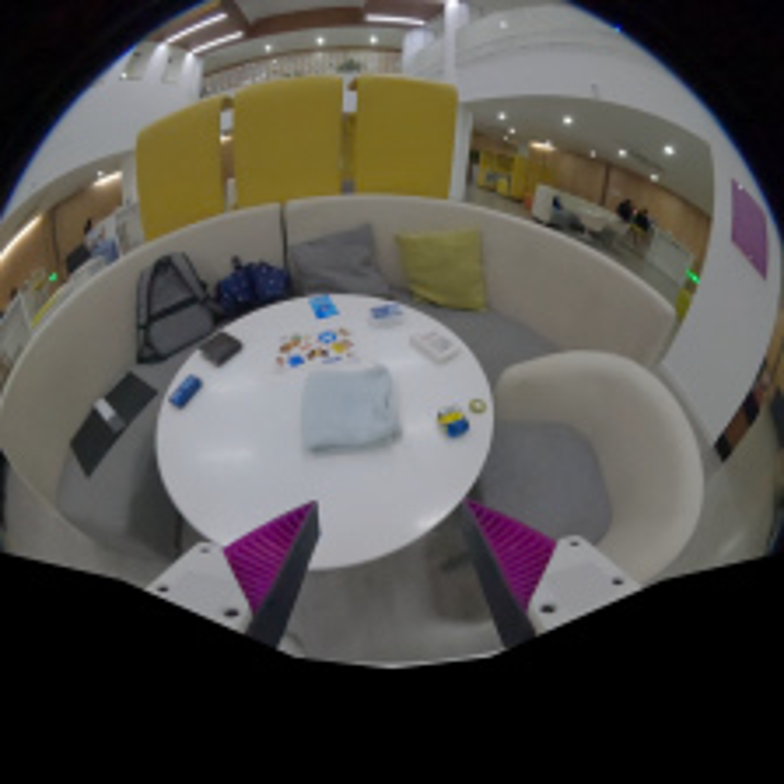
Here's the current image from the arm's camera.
Prompt: Give your best guess for how wide the light grey-blue towel is.
[A] 11.7cm [B] 18.9cm
Response: B

Prompt: From this vantage point, how far off is the yellow cushion near (442,267)?
[A] 83.5cm [B] 51.8cm [C] 134.7cm
Response: C

Prompt: Tell me how far into the scene the light grey-blue towel sits, measured from the camera.
[A] 35.7cm [B] 20.5cm [C] 62.2cm
Response: C

